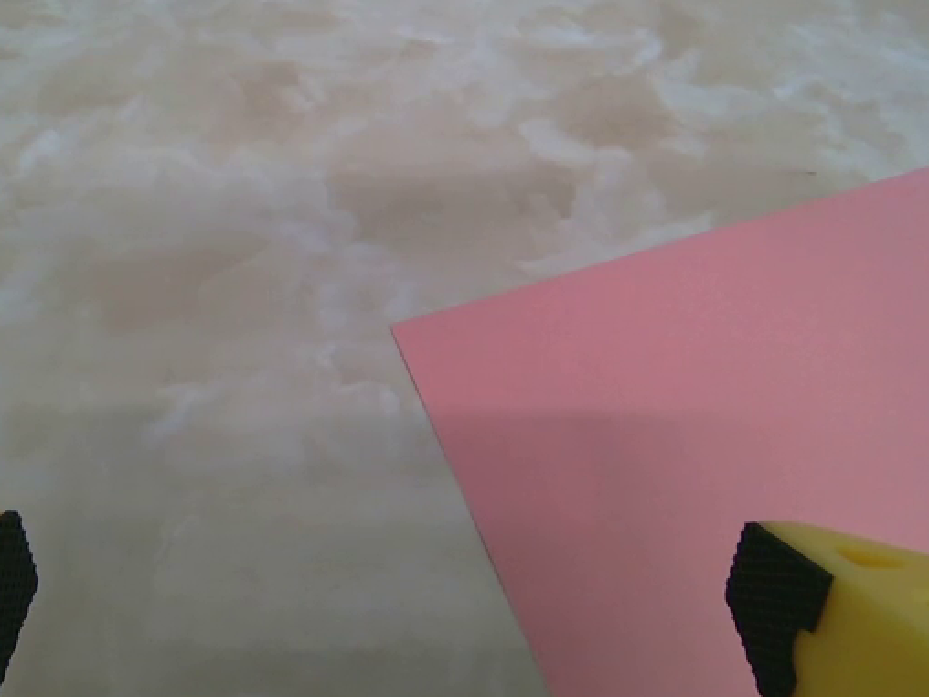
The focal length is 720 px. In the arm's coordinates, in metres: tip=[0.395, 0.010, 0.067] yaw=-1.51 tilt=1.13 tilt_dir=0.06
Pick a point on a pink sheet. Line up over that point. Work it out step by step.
Pink sheet: at (770, 368)
Spot straight below the gripper: (373, 651)
Offset right in the picture ≈ 0.096 m
Offset up in the picture ≈ 0.063 m
Picture right, in the arm's axes = (cos(yaw), sin(yaw)) = (cos(-1.51), sin(-1.51)) = (0.061, -0.998)
Picture up, in the arm's axes = (-sin(yaw), cos(yaw)) = (0.998, 0.061)
Move = offset right * picture right + offset up * picture up = 0.096 * (0.061, -0.998) + 0.063 * (0.998, 0.061) = (0.069, -0.092) m
New position = tip + move = (0.395, 0.010) + (0.069, -0.092) = (0.464, -0.082) m
Distance to move = sqrt(0.069^2 + (-0.092)^2) = 0.115 m
Lined up before moving (within 0.02 m)? 0.115 >= 0.02, so no
